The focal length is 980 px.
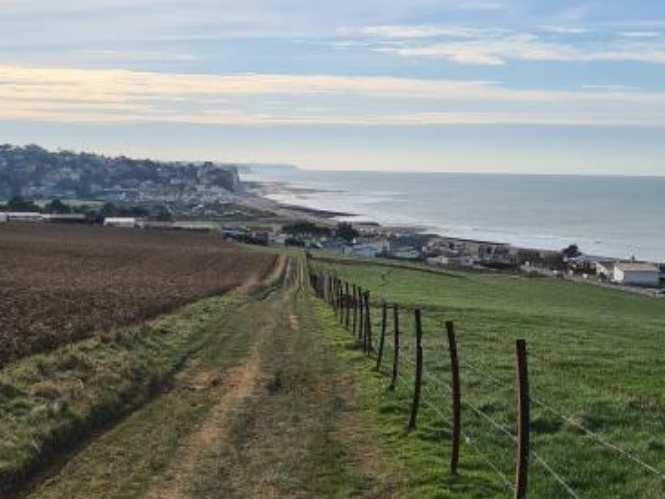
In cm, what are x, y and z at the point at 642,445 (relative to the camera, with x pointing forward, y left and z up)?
(1491, -464, -293)

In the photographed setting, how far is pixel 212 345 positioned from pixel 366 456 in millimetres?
14640

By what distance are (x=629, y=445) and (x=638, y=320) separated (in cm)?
3695

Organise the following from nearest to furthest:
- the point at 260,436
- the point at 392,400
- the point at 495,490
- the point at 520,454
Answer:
the point at 520,454 < the point at 495,490 < the point at 260,436 < the point at 392,400

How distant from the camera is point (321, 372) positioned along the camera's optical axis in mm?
23012

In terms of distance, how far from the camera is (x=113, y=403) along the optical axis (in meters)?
18.5

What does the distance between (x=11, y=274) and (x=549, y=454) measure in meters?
46.6

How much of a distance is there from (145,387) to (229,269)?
182 feet

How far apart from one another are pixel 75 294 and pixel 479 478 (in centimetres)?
3258

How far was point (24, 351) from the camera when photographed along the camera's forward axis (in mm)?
24294

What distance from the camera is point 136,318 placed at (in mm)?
35081

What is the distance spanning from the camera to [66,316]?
33179 mm

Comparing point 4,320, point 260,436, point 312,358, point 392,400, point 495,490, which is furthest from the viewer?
point 4,320

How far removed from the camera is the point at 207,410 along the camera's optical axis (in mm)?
18034

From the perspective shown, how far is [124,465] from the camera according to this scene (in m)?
14.0

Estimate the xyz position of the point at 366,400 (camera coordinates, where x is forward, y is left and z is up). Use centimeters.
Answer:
(1922, -67, -293)

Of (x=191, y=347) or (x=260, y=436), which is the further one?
(x=191, y=347)

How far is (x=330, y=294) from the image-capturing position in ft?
160

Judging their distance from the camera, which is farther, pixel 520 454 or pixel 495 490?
pixel 495 490

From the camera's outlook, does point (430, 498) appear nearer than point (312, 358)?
Yes

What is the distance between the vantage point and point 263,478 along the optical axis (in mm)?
13195

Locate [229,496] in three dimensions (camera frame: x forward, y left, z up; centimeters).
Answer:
(1232, 129, -308)

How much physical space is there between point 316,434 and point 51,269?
51.3 meters
